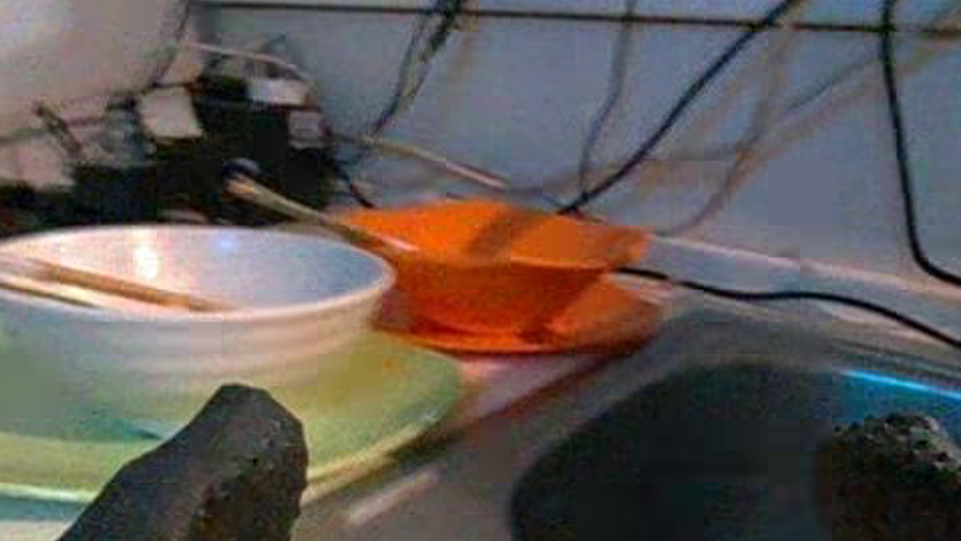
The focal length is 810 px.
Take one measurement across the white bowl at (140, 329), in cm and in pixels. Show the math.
Actual size ~ 12.5 cm
Edges: (3, 329), (364, 329)
Size in the image = 364 - 3 = 361 px
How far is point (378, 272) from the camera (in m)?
0.348
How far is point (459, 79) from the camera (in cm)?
71.3
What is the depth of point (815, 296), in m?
0.592
